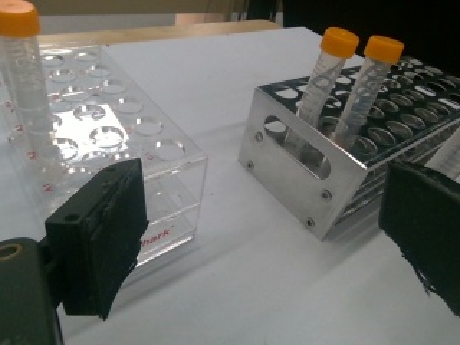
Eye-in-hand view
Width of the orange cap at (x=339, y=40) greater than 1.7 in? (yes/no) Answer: no
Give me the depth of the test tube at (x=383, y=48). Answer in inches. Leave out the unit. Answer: 7.3
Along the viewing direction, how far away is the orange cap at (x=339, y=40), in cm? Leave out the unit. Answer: 18.1
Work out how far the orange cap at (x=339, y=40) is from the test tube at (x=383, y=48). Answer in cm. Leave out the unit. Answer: 2.8
